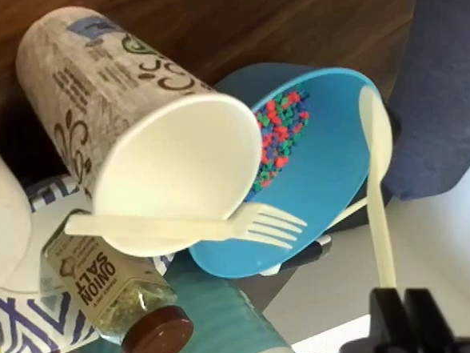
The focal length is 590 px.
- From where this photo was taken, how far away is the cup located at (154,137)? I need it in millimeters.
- Roughly 244 mm.
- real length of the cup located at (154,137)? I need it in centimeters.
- close to 13.4 cm
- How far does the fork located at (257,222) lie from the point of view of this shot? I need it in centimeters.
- 34.1 cm or so.
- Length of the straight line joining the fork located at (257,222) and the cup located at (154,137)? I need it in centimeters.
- The distance is about 10.8 cm.
